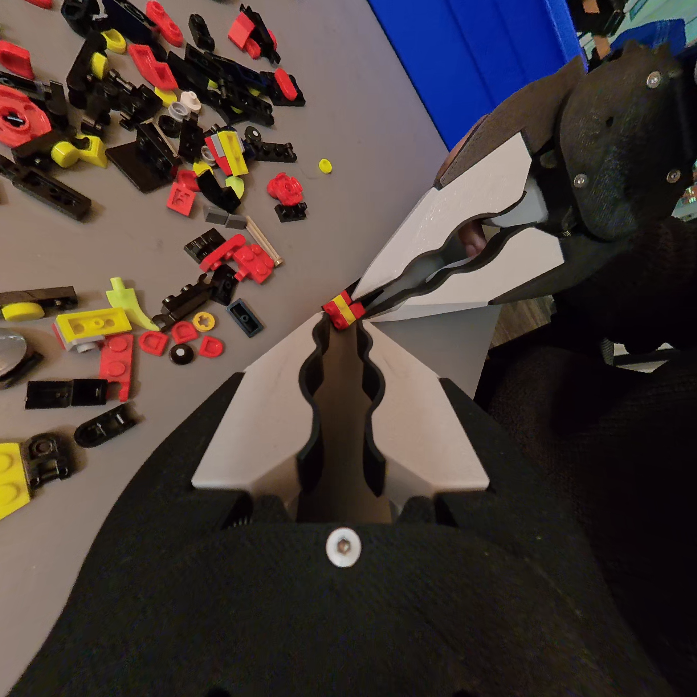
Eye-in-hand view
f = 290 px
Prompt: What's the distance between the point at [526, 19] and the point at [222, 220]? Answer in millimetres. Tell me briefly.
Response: About 271 millimeters.

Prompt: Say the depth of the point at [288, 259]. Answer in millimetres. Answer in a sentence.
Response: Its depth is about 149 millimeters.

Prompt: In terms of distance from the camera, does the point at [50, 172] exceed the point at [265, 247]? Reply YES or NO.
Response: NO.

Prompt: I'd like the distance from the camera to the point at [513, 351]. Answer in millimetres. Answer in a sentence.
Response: It's 307 millimeters away.

